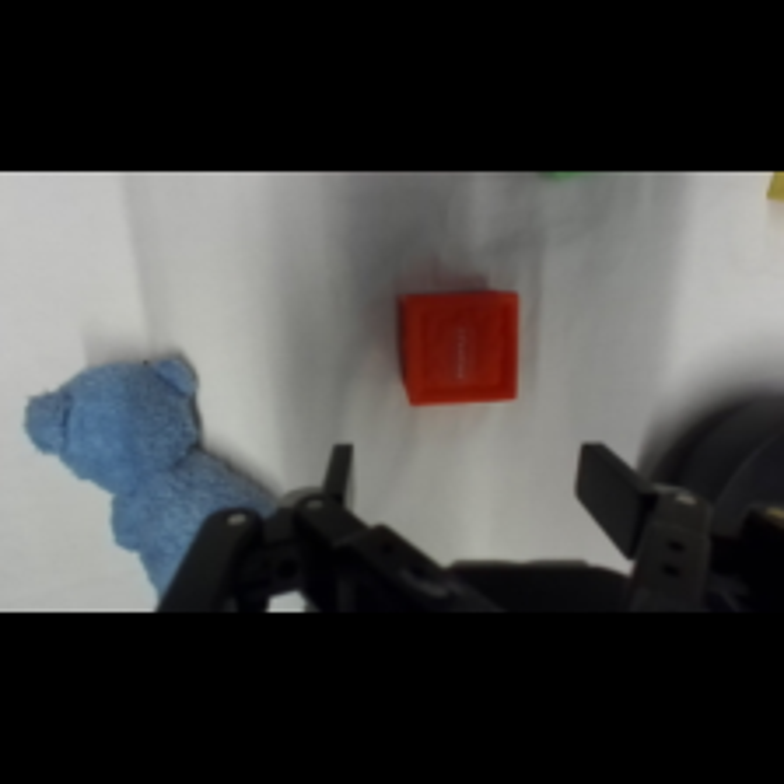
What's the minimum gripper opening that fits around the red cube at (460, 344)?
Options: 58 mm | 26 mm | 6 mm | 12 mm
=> 58 mm
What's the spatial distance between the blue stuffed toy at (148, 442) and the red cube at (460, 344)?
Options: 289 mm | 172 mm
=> 172 mm
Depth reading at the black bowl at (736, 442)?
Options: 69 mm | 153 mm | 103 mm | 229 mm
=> 229 mm
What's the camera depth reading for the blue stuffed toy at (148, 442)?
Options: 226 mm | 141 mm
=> 226 mm
